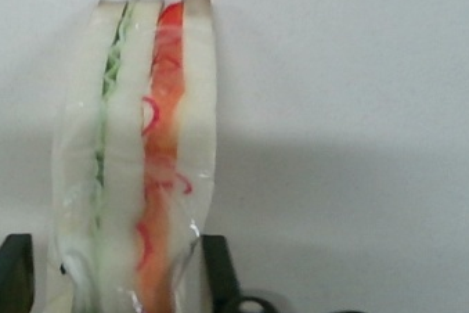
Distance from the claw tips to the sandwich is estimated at 0.031 metres.
